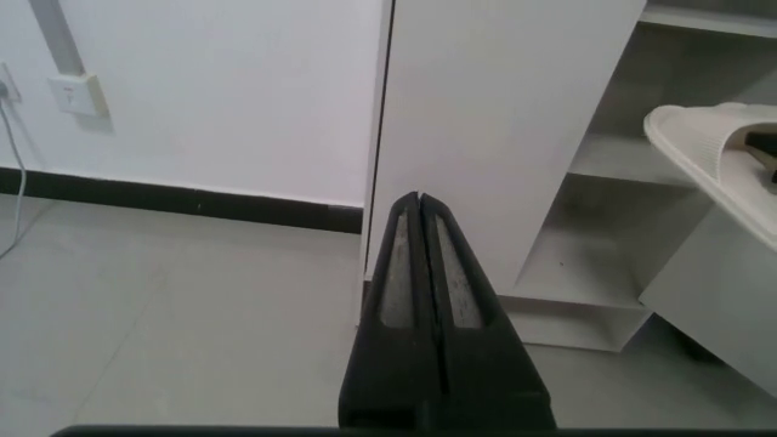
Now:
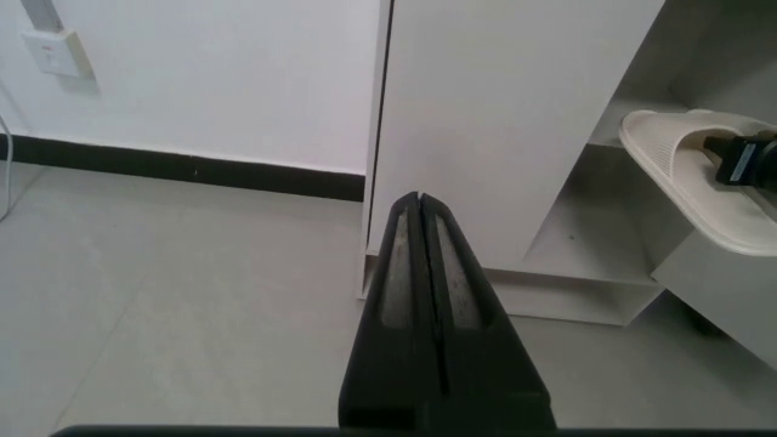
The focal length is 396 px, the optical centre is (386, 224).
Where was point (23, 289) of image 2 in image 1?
[26, 318]
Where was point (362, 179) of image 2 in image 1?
[360, 210]
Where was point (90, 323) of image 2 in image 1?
[91, 351]
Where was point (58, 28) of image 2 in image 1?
[81, 72]
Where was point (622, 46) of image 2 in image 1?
[593, 84]
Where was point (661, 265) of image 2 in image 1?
[647, 287]
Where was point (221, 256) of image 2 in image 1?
[222, 285]
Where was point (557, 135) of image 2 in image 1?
[541, 164]
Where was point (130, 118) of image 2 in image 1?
[140, 154]
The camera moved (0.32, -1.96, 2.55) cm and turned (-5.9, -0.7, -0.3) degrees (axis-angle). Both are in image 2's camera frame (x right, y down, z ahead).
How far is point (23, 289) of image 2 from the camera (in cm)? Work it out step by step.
In image 1: (26, 318)
Lens distortion: small
Without the rotation = (26, 318) rotated by (5.9, 0.7, 0.3) degrees = (41, 273)
Disparity in x = 41 - 23 = 18 px
Pixels from centre = 41 - 386 = -345 px
Depth = (focal length × move right - pixels from centre × move ahead) / disparity = (396 × 0.32 - (-345) × 2.55) / 18 = (126.72 - (-879.75)) / 18 = 1006.47 / 18 = 55.9 cm
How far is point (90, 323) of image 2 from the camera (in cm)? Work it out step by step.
In image 1: (91, 351)
Lens distortion: small
Without the rotation = (91, 351) rotated by (5.9, 0.7, 0.3) degrees = (106, 305)
Disparity in y = 305 - 323 = -18 px
Pixels from centre = 305 - 224 = 81 px
Depth = (focal length × move down - pixels from centre × move ahead) / disparity = (396 × (-1.96) - 81 × 2.55) / (-18) = (-776.16 - 206.55) / (-18) = -982.71 / (-18) = 54.6 cm
